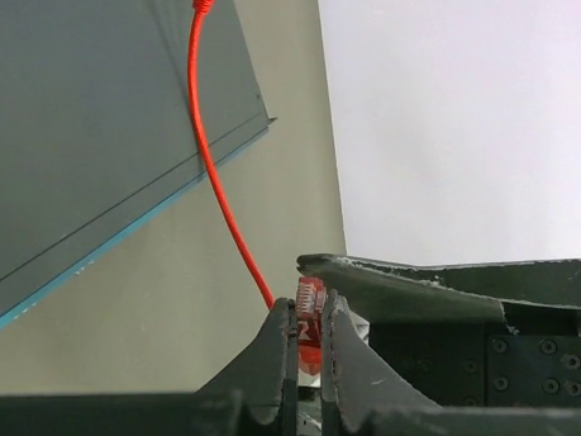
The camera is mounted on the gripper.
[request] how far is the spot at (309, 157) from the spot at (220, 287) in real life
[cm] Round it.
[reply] 25
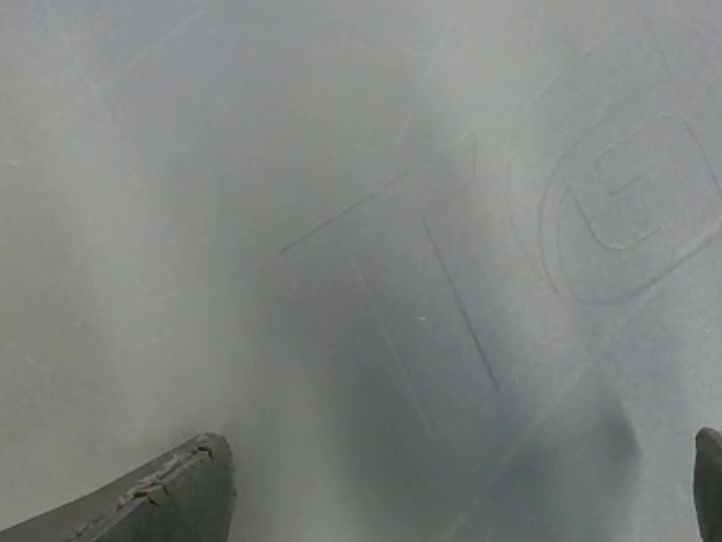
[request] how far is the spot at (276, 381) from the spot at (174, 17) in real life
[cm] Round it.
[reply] 7
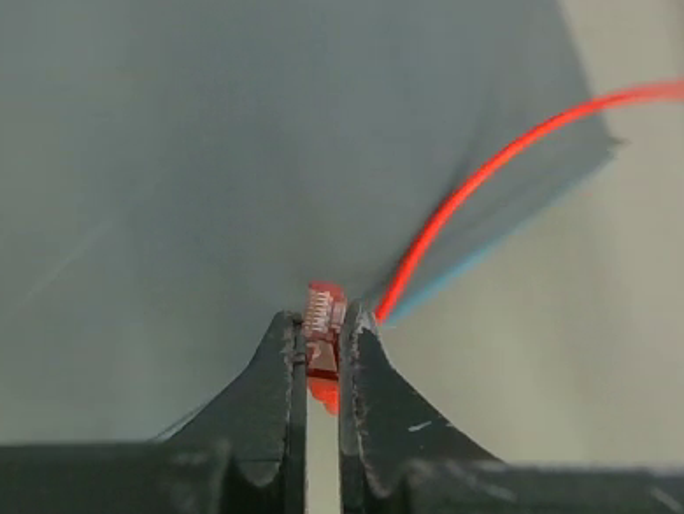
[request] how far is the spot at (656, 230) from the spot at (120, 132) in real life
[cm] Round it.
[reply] 48
